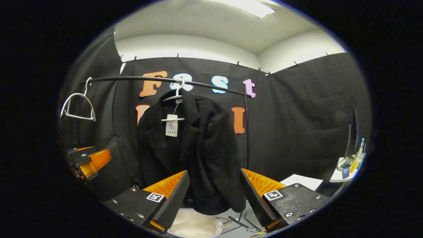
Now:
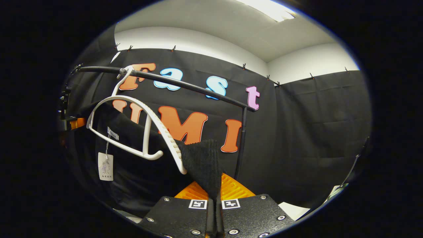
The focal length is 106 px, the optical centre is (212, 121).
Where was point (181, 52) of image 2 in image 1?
[184, 58]
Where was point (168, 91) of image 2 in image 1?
[183, 91]
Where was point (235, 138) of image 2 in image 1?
[241, 122]
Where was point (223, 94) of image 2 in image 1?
[226, 88]
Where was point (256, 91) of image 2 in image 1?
[251, 82]
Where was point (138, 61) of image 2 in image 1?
[149, 70]
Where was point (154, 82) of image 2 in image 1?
[170, 86]
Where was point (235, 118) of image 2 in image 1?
[238, 105]
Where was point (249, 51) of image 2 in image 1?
[239, 45]
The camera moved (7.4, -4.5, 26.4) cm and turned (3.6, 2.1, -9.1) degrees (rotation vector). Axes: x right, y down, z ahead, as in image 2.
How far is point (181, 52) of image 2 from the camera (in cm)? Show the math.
Same point in image 1: (184, 58)
Lens distortion: too large to triangulate
Estimated depth ≈ 81.7 cm
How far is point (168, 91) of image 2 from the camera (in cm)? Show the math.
Same point in image 1: (183, 91)
Lens distortion: too large to triangulate
Estimated depth ≈ 77.3 cm
